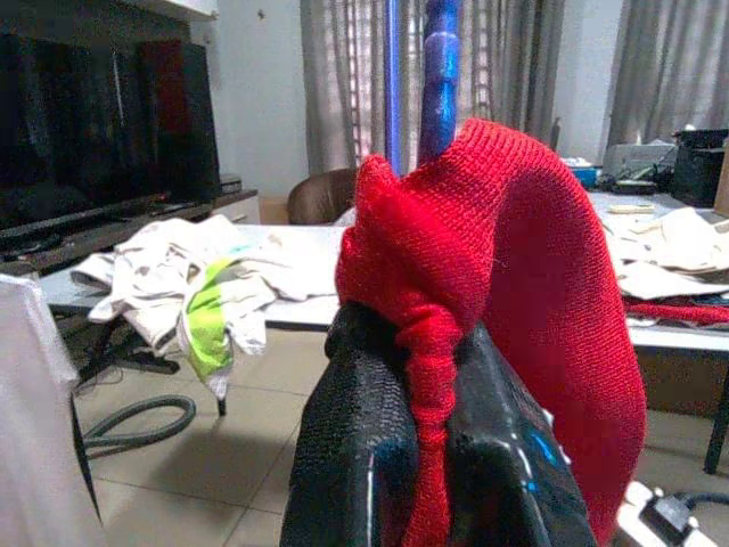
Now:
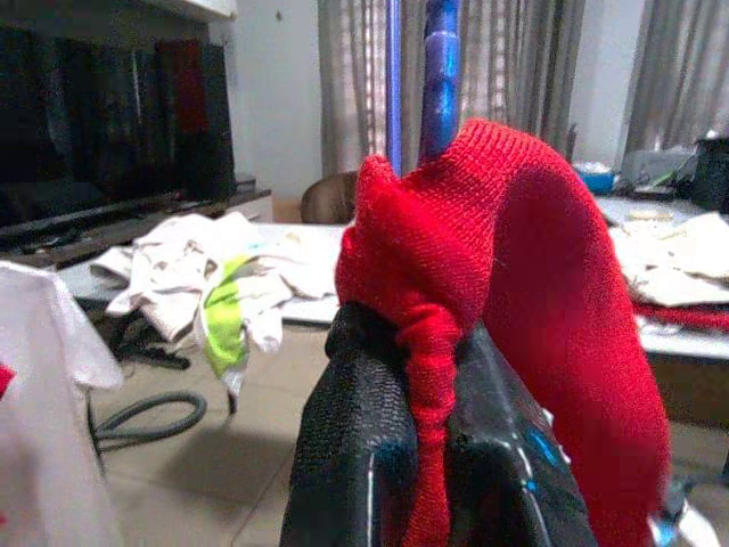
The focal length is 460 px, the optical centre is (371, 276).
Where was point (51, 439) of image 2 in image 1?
[35, 448]
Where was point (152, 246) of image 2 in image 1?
[133, 252]
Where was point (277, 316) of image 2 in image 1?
[260, 319]
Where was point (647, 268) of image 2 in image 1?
[625, 262]
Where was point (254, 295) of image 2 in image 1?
[237, 299]
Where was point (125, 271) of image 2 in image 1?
[107, 277]
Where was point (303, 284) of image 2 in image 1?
[286, 286]
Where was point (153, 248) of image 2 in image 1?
[134, 254]
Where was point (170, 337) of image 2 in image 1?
[153, 343]
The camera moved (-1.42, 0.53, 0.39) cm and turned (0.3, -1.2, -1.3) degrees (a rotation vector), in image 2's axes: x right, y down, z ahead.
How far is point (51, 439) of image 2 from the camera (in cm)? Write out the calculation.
In image 1: (35, 448)
Lens distortion: small
Corrected for the turn = (35, 448) rotated by (-0.3, 1.2, 1.3) degrees = (45, 441)
Parallax in x = 45 - 51 = -6 px, too small to triangulate
Depth by eye ≈ 84.8 cm
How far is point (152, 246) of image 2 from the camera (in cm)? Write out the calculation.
In image 1: (133, 252)
Lens distortion: small
Corrected for the turn = (133, 252) rotated by (-0.3, 1.2, 1.3) degrees = (146, 249)
Parallax in x = 146 - 152 = -6 px, too small to triangulate
Depth by eye ≈ 89.1 cm
